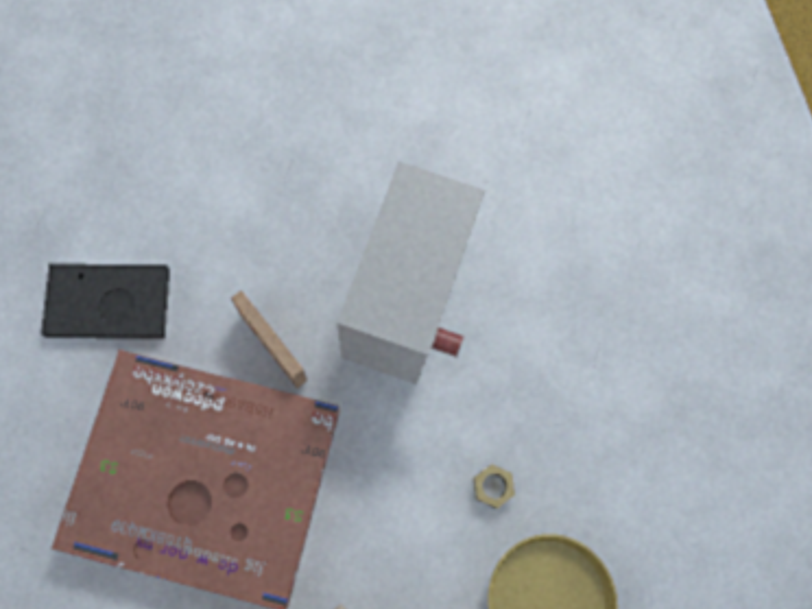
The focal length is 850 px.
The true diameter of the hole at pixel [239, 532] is 1.2 cm.
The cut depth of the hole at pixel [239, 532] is 0.6 cm.
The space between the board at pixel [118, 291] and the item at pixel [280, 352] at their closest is 5.3 cm.
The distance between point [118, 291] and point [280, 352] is 13.9 cm.
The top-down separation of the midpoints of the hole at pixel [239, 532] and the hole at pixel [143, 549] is 6.3 cm.
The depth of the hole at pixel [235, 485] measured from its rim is 0.7 cm.
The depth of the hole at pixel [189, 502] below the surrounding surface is 1.0 cm.
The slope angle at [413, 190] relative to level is 0 deg.
